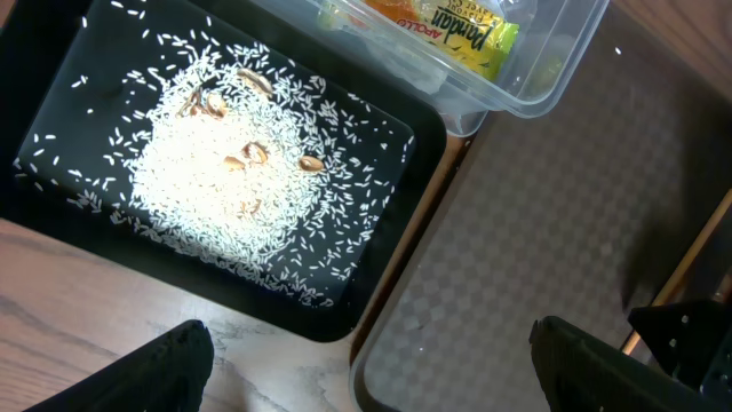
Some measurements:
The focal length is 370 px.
[request] How much left-right adjustment before the fingers are lined up with the black tray at <39, 33>?
[reply] left by 21 centimeters
[request] In the gripper's frame of reference, is the black tray at <39, 33> up or down from the jaws' axis, and how much?
[reply] up by 7 centimeters
[request] What's the approach-axis offset to the black tray at <39, 33> from the fingertips?
[reply] 19 centimeters
